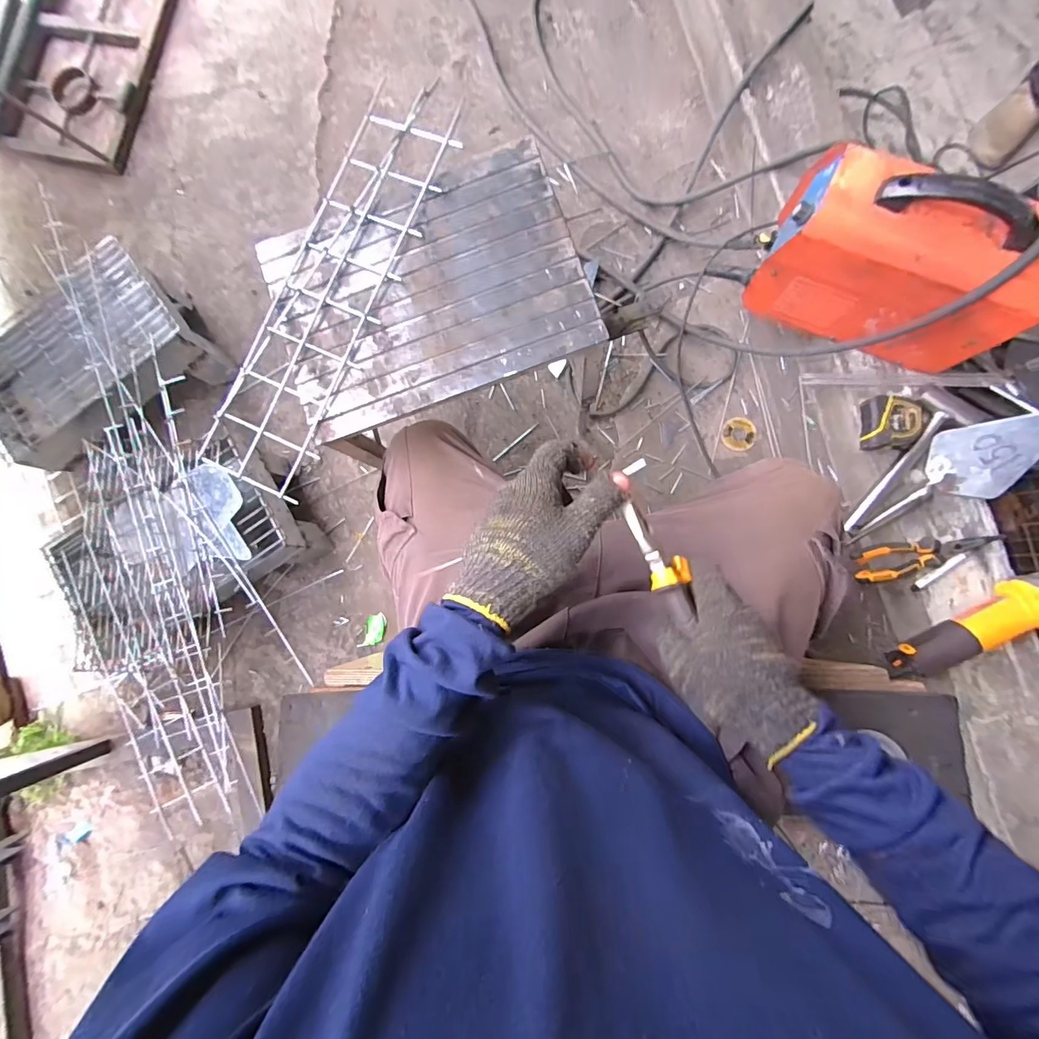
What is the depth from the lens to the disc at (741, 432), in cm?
86.5
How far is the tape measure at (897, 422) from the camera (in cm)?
72.6
